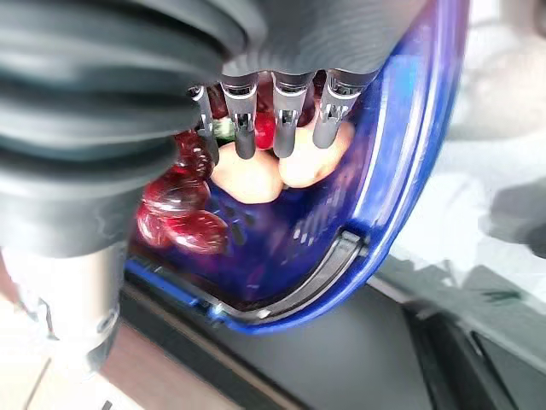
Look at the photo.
How far back from the lens is point (x=427, y=45)? In centimeters, please. -> 10.9 cm
How far back from the lens is point (x=148, y=308)? In centimeters, please. -> 27.5 cm
How far back from the lens is point (x=45, y=88)? In centimeters, please. -> 4.0 cm
How far back from the lens is point (x=288, y=299)? In centimeters, please. -> 22.5 cm
How far back from the lens is point (x=493, y=355)? In centimeters, please. -> 52.3 cm
How far back from the lens is point (x=344, y=83)? In centimeters, please. -> 11.3 cm
How far is it from point (x=168, y=40) over to point (x=45, y=88)? In centimeters, please. -> 2.0 cm
Judging from the image, how far is point (x=344, y=83) from point (x=493, y=355)? In centimeters, please. -> 66.6 cm
